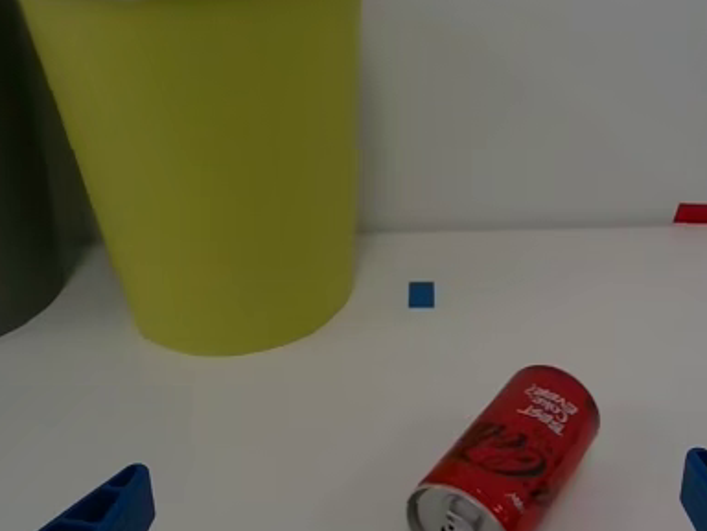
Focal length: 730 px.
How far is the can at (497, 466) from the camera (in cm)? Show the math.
True size ≈ 4.8 cm
Endpoints: (458, 441), (551, 500)
Size in pixels = √((551 - 458)² + (500 - 441)²) = 110 px
Depth = focal length · true size / size in pixels = 730 · 4.8 / 110 = 31.9 cm
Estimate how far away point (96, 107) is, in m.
0.380
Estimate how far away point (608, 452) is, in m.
0.388
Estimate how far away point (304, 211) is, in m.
0.444
